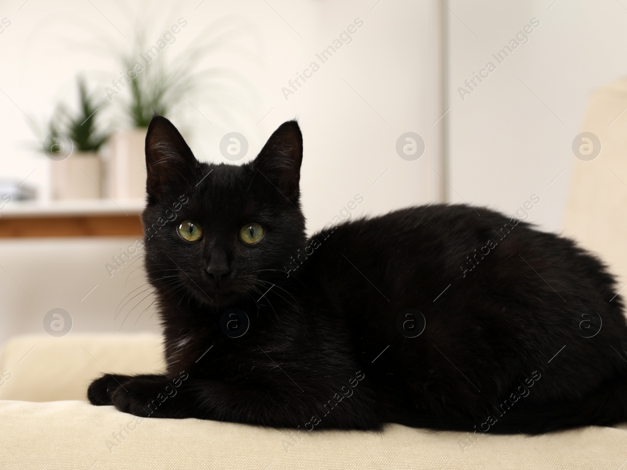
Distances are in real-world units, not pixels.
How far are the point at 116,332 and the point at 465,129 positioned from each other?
2084 millimetres

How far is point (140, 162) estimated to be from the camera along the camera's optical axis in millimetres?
2243

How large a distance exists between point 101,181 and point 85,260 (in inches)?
23.4

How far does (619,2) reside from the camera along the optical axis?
2326mm

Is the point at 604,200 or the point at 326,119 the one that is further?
the point at 326,119

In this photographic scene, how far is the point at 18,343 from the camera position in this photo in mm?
1667

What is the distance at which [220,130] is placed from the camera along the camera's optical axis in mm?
2663

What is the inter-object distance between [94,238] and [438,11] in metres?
1.92

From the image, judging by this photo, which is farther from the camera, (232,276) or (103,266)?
(103,266)

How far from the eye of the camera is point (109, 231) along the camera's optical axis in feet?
7.40

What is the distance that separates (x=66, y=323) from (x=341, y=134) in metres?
1.71

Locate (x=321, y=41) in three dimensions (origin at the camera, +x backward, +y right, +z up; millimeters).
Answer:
(-2705, 41, 989)

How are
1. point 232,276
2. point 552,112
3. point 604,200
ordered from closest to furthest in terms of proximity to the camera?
point 232,276 < point 604,200 < point 552,112

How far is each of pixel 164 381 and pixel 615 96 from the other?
173cm

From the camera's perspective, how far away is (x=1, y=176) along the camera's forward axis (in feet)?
8.77

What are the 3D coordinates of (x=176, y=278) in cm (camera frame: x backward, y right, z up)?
(-104, -27, -9)

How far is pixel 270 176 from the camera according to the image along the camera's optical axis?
1.08m

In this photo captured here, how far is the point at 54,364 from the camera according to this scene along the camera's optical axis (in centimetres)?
160

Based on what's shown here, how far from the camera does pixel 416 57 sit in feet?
8.89

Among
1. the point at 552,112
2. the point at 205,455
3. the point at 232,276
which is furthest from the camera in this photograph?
the point at 552,112

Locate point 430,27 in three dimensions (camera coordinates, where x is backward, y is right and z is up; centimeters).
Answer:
(-267, 59, 105)

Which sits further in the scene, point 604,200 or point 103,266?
point 103,266

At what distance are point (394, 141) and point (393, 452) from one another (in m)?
2.07
